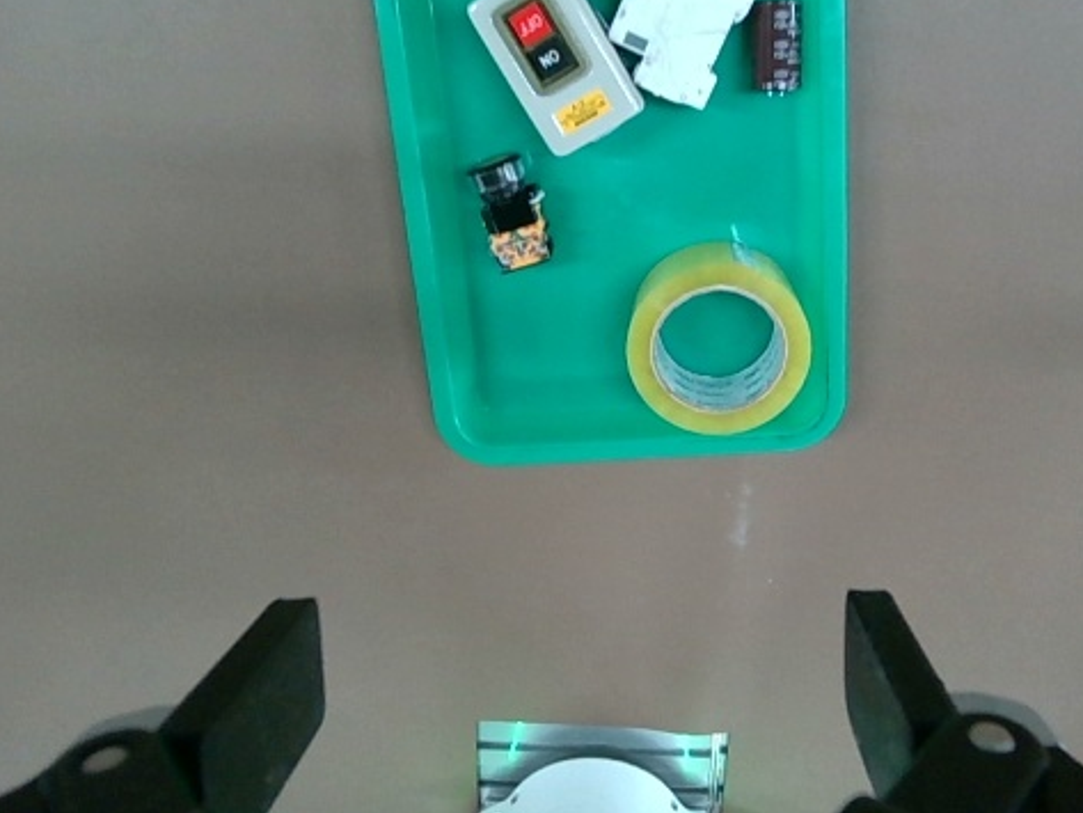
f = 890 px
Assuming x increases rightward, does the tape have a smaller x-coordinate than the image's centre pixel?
No
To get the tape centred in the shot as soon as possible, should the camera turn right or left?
Right
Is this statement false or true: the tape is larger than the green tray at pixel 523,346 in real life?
False
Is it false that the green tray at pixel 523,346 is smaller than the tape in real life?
Yes
